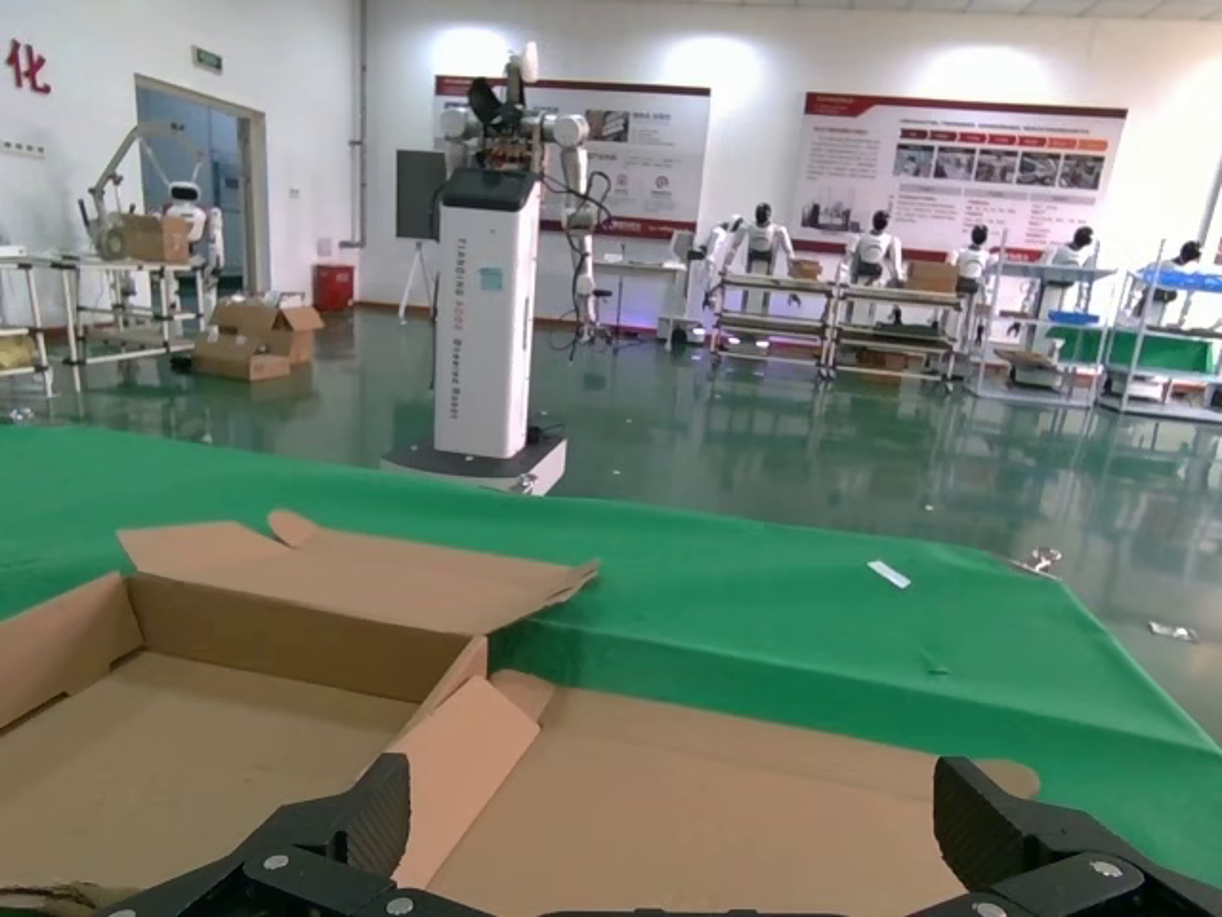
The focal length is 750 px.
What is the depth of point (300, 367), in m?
4.927
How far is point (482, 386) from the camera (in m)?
2.528
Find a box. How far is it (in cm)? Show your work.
Position in the image: (927, 276)
Endpoints: (908, 274), (958, 279)
Size in pixels = √((958 − 908)² + (279 − 274)²) = 50 px
Physical size ≈ 36.5 cm
Distance from the camera = focal length × physical size ÷ size in pixels = 750 × 36.5 ÷ 50 = 547.5 cm
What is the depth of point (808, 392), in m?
5.188
